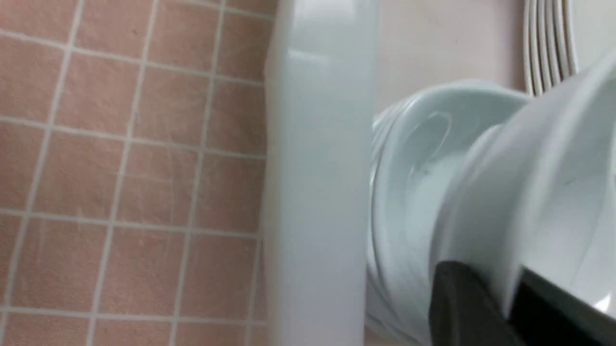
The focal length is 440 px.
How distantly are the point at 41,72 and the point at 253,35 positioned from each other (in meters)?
0.11

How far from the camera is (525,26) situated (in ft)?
0.97

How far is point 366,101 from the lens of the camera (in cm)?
11.3

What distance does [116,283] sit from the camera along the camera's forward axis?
0.21 meters

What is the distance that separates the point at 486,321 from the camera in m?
0.08

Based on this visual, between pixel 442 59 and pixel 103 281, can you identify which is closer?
pixel 103 281

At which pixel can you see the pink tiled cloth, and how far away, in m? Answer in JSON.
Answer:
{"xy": [121, 168], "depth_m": 0.222}

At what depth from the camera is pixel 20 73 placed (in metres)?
0.22

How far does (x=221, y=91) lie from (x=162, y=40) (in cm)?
4.1

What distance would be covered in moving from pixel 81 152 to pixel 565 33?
0.29 m

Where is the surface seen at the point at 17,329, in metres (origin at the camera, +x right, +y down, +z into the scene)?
(-0.135, 0.067, 0.197)

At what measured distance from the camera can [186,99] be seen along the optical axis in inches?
9.34

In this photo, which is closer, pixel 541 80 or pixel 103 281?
pixel 103 281

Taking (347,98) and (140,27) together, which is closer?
(347,98)

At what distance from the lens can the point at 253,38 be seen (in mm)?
254

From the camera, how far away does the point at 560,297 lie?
0.277ft

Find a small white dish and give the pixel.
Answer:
(543, 183)

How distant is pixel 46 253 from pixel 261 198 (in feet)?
0.34

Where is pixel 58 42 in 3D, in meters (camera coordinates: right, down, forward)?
(-0.132, -0.072, 0.225)
